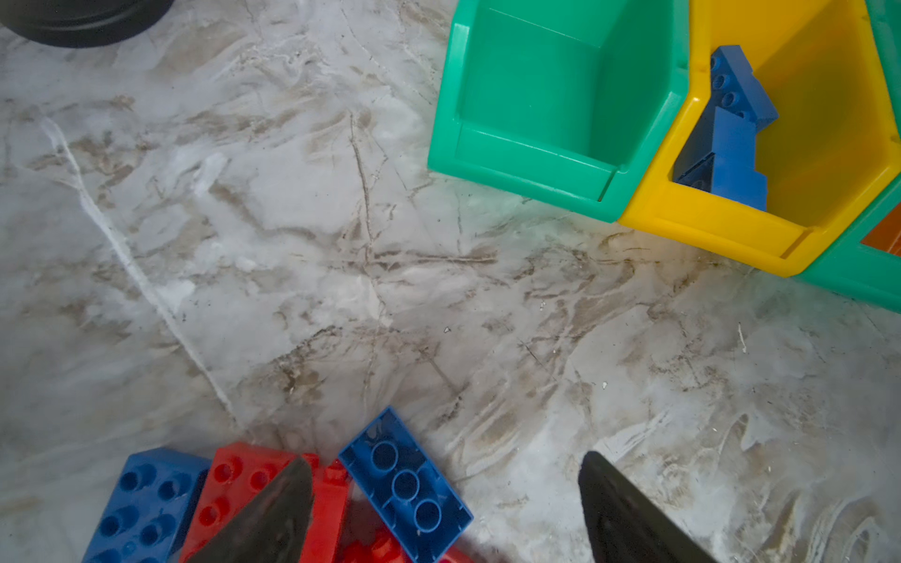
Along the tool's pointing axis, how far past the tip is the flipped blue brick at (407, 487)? 3.4 cm
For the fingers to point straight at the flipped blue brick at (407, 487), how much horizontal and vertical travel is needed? left by 1.8 cm; down by 5.9 cm
